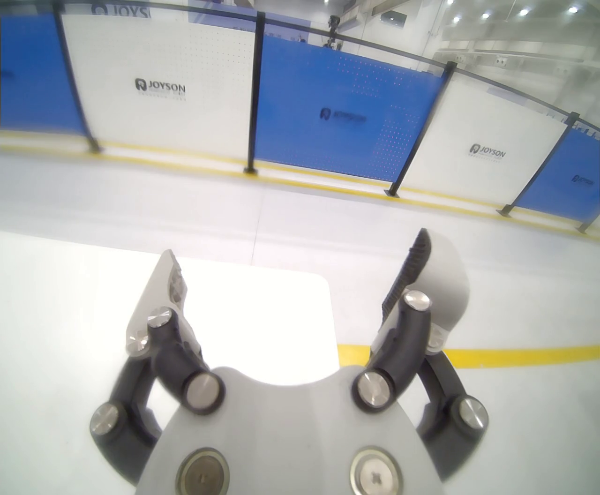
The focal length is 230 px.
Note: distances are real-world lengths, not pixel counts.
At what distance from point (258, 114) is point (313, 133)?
479 millimetres

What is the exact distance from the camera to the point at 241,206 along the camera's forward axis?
167.8cm

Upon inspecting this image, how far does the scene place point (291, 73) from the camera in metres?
1.65

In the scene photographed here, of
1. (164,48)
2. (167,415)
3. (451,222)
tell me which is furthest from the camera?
(451,222)

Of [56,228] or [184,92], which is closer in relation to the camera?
[56,228]

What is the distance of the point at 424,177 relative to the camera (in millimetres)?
2223

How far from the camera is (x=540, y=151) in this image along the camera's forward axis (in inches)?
79.49

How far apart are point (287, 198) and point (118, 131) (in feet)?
5.21

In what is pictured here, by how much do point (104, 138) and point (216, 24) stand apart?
1371mm

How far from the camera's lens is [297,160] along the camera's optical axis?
81.88 inches

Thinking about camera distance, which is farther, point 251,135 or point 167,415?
point 251,135

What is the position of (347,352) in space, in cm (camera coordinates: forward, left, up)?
(103.5, -21.9, -53.6)

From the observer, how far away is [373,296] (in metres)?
1.29

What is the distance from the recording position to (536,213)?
2470mm

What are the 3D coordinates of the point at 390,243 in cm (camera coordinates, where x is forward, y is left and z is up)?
(165.2, -66.3, -4.3)

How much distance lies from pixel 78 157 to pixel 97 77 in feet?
2.19

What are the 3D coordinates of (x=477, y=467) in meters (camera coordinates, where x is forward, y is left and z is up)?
(0.785, -0.702, -0.916)

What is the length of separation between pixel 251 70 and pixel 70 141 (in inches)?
69.44

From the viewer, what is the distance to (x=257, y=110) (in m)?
1.80

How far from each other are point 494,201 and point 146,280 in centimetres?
319.1

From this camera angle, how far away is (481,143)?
1997 millimetres

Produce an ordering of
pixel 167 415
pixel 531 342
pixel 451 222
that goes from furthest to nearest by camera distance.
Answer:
1. pixel 451 222
2. pixel 531 342
3. pixel 167 415
